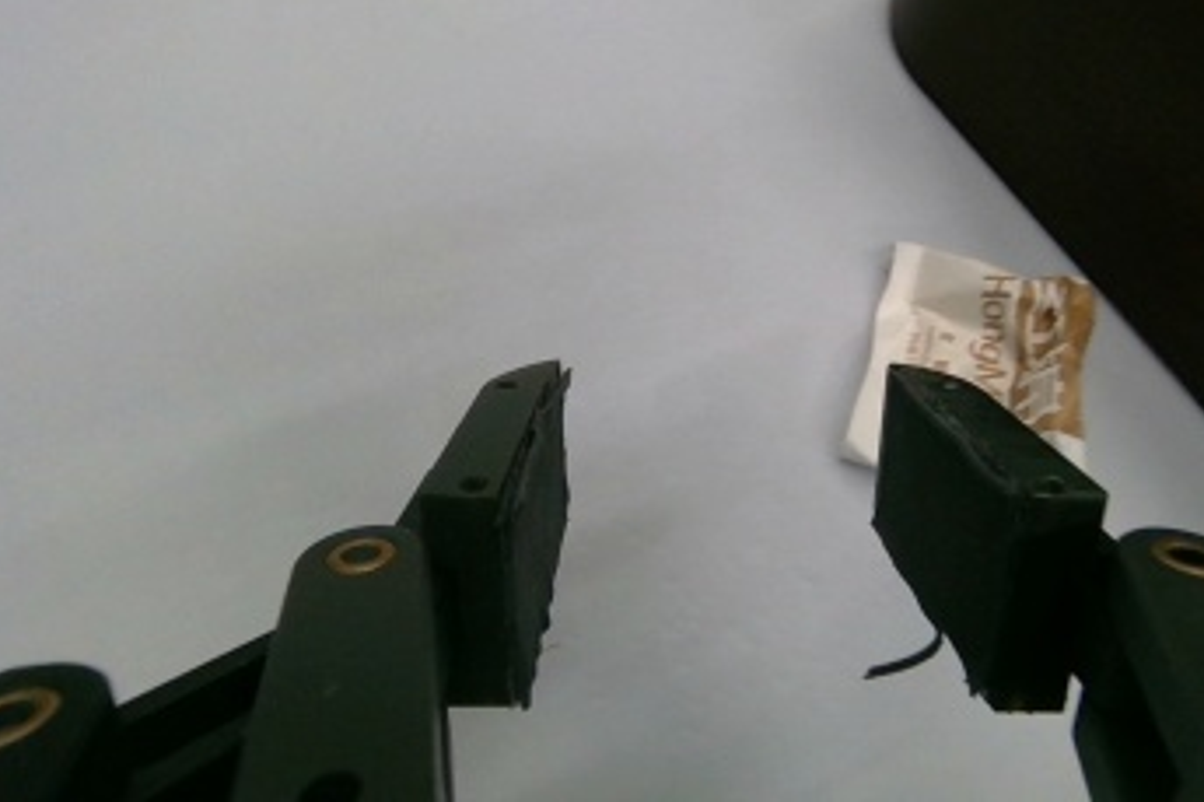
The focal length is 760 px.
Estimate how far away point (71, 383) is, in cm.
13.7
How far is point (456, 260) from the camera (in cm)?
15.8
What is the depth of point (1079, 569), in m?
0.069
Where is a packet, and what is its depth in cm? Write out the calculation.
Position in the image: (971, 355)
Edges: (868, 352), (1081, 368)
Size in pixels = √((1081 - 868)² + (368 - 352)²) = 214 px
Actual size ≈ 4.0 cm
Depth = focal length · actual size / size in pixels = 760 · 4.0 / 214 = 14.2 cm
